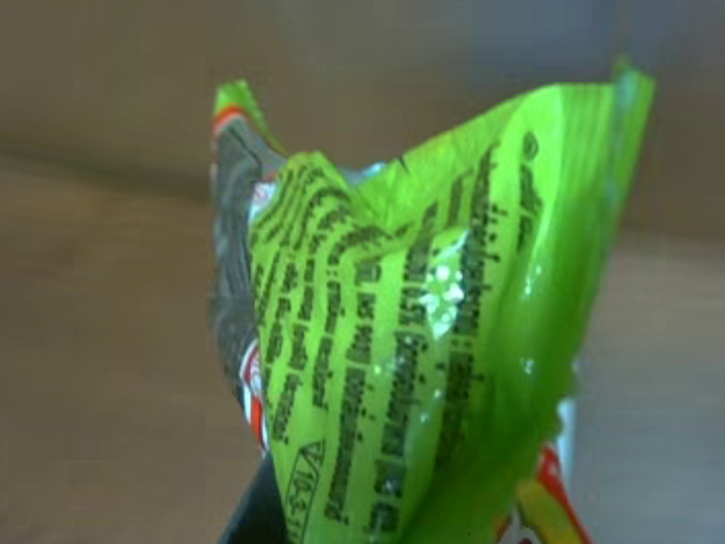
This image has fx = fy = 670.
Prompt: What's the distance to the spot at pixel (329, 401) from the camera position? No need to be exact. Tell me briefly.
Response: Measured from the camera, the spot at pixel (329, 401) is 7 cm away.

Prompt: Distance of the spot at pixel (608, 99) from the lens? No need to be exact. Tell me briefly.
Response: The estimated depth of the spot at pixel (608, 99) from the camera is 7 cm.

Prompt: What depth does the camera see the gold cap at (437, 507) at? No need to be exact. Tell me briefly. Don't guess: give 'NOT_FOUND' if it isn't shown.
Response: NOT_FOUND

